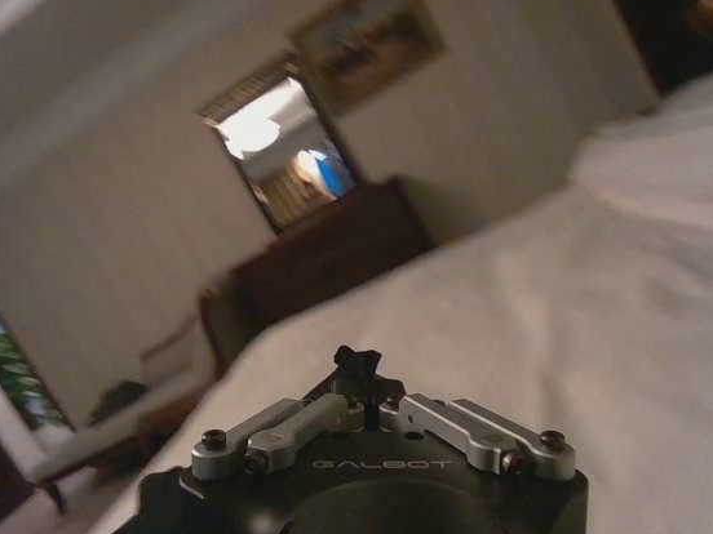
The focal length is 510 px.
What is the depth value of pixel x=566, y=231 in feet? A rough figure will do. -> 3 feet.
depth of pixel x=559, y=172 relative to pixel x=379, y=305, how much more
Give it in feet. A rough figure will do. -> 7 feet.
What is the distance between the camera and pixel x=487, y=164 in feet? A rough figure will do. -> 10 feet.
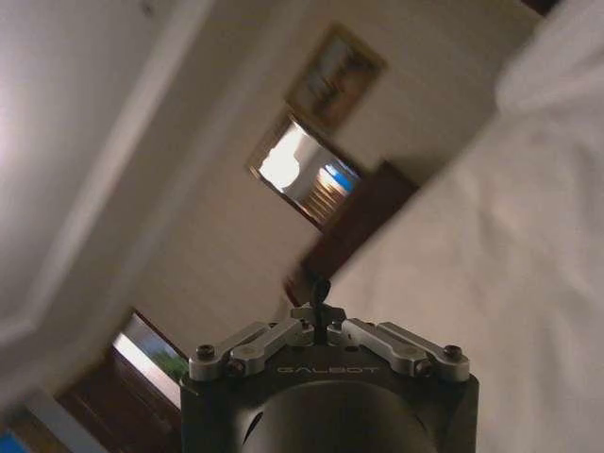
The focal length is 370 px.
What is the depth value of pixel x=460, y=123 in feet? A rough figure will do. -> 10 feet.
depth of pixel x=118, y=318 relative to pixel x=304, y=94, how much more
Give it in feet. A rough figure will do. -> 4 feet.
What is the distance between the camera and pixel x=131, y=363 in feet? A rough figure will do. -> 15 feet.
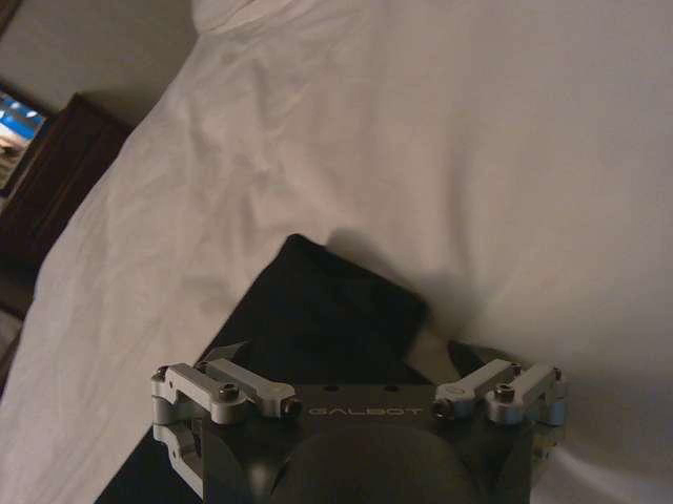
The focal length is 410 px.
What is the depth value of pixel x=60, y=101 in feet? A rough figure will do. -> 9 feet.
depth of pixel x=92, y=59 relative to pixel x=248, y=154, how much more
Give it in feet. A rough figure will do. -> 8 feet.
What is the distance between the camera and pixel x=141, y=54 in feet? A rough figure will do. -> 10 feet.
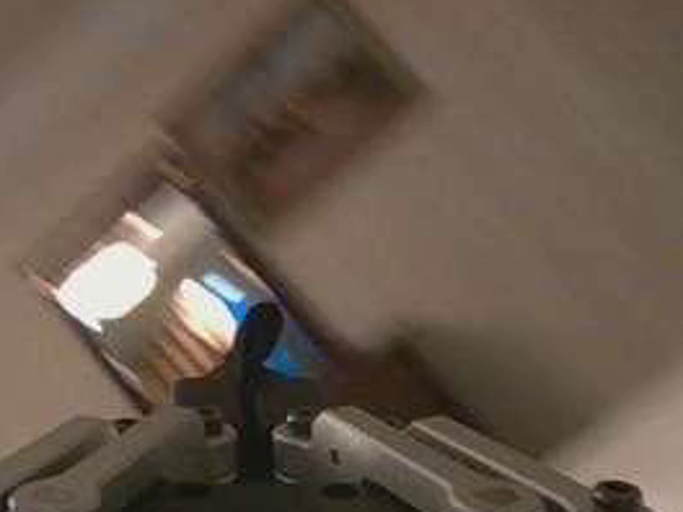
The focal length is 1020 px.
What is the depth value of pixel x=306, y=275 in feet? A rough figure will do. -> 12 feet.
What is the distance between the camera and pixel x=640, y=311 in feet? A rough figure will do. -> 12 feet.
